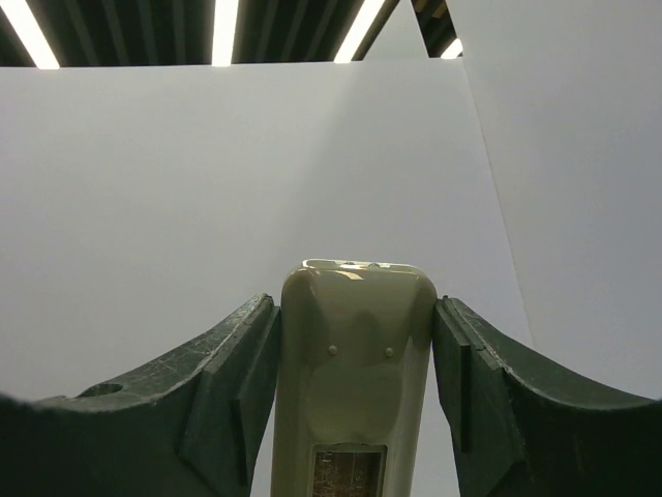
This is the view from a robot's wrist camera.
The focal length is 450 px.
Question: Check: the spot at [95, 305] nearer than 0.5 m to camera?
Answer: No

Question: What's the camera depth reading for the spot at [164, 117], in m? Just the number.
Answer: 0.738

Question: Checking: how far is the spot at [375, 166] from my camera right now, in m? Just the number.
Answer: 0.802

Question: what depth is the spot at [306, 149] at
Use m. Just the number.
Answer: 0.779

Question: Estimate the true distance between the spot at [95, 305] and the spot at [306, 149]. Use m. Just the number.
Answer: 0.402

